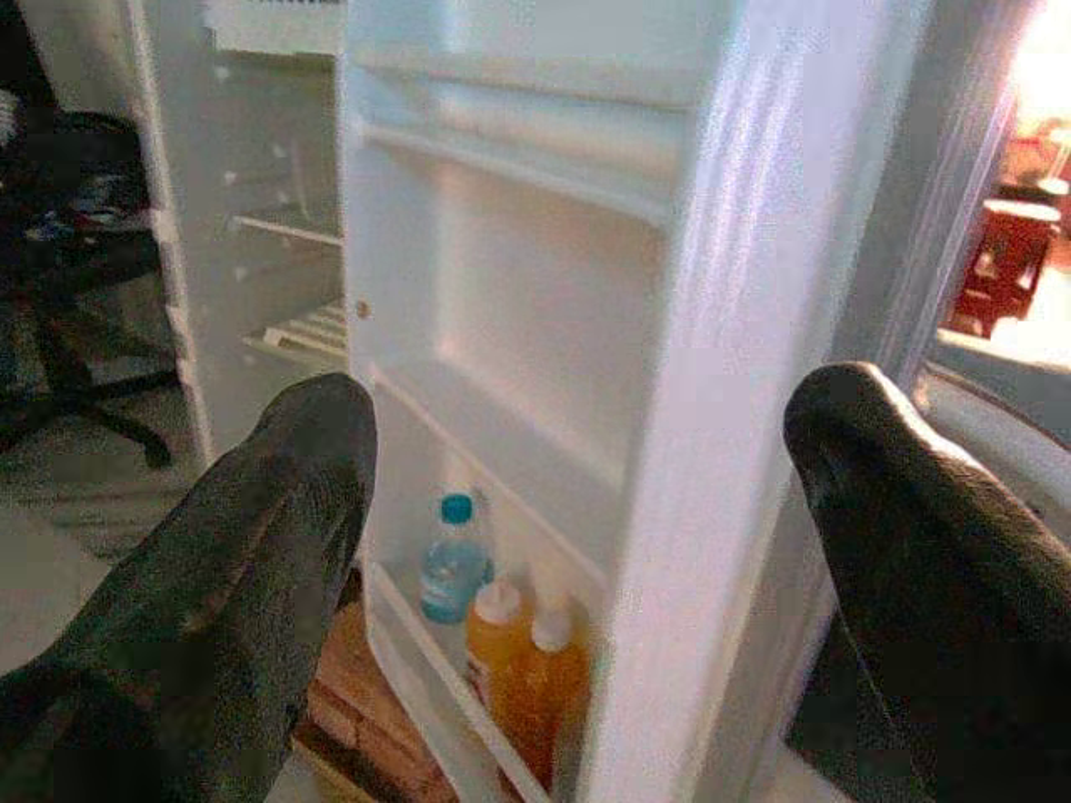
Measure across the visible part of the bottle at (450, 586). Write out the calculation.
Actual size ≈ 9.9 cm
Endpoints: (439, 623), (471, 519)
Size in the image = √((471 − 439)² + (623 − 519)²) = 109 px
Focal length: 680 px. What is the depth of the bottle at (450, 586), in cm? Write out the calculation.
Depth = focal length × actual size / size in the image = 680 × 9.9 / 109 = 61.8 cm
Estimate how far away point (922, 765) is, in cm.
7.1
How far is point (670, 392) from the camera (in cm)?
25.0
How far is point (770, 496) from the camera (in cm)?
28.1
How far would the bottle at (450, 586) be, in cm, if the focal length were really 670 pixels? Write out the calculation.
Depth = focal length × actual size / size in the image = 670 × 9.9 / 109 = 60.9 cm
